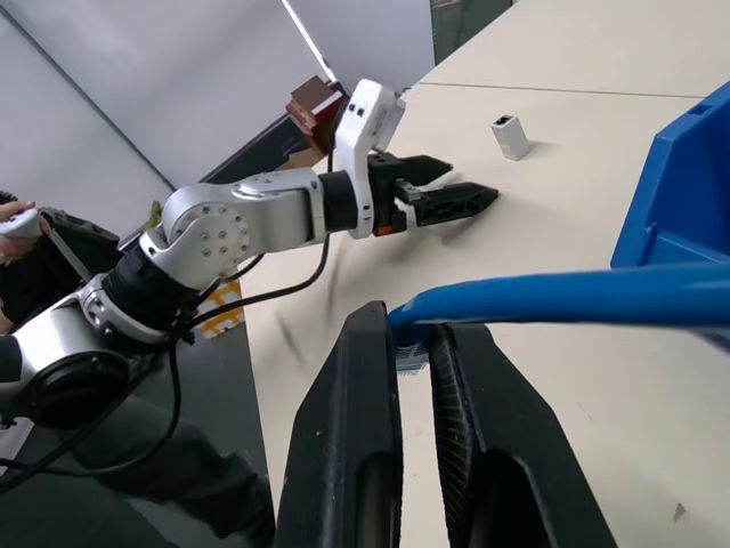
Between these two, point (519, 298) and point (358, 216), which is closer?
point (519, 298)

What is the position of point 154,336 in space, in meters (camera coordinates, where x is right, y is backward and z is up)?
(-0.145, -0.315, -0.042)

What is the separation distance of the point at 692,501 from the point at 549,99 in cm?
35.9

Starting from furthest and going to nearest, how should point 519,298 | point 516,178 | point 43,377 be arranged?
point 516,178
point 43,377
point 519,298

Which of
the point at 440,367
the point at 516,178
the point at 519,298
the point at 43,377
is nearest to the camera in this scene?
the point at 519,298

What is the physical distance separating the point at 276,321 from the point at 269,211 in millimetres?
131

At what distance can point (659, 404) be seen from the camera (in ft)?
0.620

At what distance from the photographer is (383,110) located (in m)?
0.307

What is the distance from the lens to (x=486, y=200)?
1.158 ft

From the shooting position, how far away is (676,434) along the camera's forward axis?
0.178 metres

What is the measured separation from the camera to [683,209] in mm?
182

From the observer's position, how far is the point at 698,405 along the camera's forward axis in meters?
0.181

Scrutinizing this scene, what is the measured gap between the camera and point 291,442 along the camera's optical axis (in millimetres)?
64

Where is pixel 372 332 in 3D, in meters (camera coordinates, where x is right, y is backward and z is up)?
(0.002, -0.080, -0.010)

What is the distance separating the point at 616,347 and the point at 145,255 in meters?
0.281

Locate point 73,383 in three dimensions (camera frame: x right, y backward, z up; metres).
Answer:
(-0.185, -0.287, -0.069)

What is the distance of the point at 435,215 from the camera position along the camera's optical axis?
0.340 meters

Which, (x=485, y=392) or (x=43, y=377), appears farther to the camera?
(x=43, y=377)

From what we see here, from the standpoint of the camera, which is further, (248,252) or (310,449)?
(248,252)

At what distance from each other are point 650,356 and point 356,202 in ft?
0.681

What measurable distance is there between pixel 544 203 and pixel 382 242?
0.141 m

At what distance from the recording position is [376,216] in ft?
1.143

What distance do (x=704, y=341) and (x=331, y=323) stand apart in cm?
24.1
